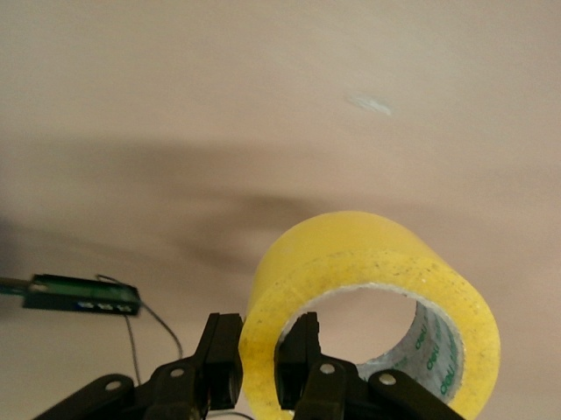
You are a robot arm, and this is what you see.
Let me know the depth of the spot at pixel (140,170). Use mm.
254 millimeters
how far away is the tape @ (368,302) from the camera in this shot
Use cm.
30 centimeters
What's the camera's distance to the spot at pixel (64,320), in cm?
29 centimeters
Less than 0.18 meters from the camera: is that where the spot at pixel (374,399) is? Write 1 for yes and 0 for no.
1
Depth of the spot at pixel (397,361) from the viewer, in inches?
7 inches
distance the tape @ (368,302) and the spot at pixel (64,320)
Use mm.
265 millimeters
